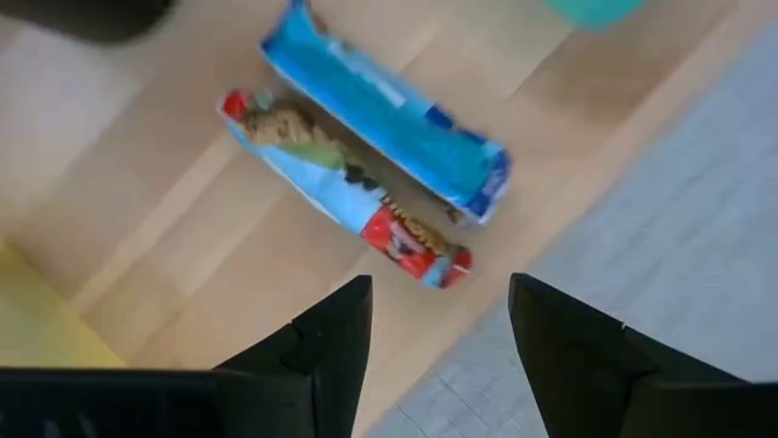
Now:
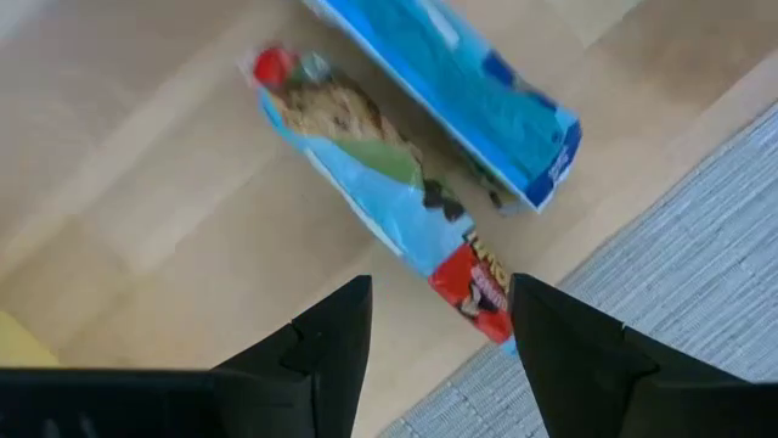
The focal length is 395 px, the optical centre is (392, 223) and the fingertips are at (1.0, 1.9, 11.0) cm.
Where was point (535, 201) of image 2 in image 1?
[478, 212]
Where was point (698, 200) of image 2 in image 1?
[622, 204]
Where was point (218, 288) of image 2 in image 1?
[247, 302]
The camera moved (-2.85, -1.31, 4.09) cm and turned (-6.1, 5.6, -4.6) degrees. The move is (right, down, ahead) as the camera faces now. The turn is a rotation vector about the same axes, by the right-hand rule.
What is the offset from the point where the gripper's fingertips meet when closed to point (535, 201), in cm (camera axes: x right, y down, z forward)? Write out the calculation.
Match in image 1: (478, 212)
Lens distortion: small
Without the rotation = (478, 212) rotated by (6.1, -5.6, 4.6) degrees = (441, 176)
Parallax in x = 441 - 535 = -94 px
Pixels from centre = 441 - 392 = 49 px
Depth = (focal length * move right - pixels from centre * move ahead) / parallax = (395 * (-2.85) - 49 * 4.09) / (-94) = (-1125.75 - 200.41) / (-94) = -1326.16 / (-94) = 14.1 cm
Right of the camera = (x - centre x) * depth / focal length = (535 - 392) * 14.1 / 395 = 5.1 cm
Down from the camera = (y - centre y) * depth / focal length = (201 - 223) * 14.1 / 395 = -0.8 cm
Offset = (right, down, depth) - fingertips = (5.1, -0.8, 14.1) - (1.0, 1.9, 11.0) = (4.1, -2.7, 3.1) cm
Between the fingers? no
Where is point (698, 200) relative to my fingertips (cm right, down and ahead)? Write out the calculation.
Match in image 1: (622, 204)
Lens distortion: small
Without the rotation = (622, 204) rotated by (6.1, -5.6, 4.6) degrees = (577, 180)
Parallax in x = 577 - 698 = -121 px
Pixels from centre = 577 - 392 = 185 px
Depth = (focal length * move right - pixels from centre * move ahead) / parallax = (395 * (-2.85) - 185 * 4.09) / (-121) = (-1125.75 - 756.65) / (-121) = -1882.4 / (-121) = 15.6 cm
Right of the camera = (x - centre x) * depth / focal length = (698 - 392) * 15.6 / 395 = 12.1 cm
Down from the camera = (y - centre y) * depth / focal length = (200 - 223) * 15.6 / 395 = -0.9 cm
Offset = (right, down, depth) - fingertips = (12.1, -0.9, 15.6) - (1.0, 1.9, 11.0) = (11.1, -2.8, 4.6) cm
Between the fingers? no
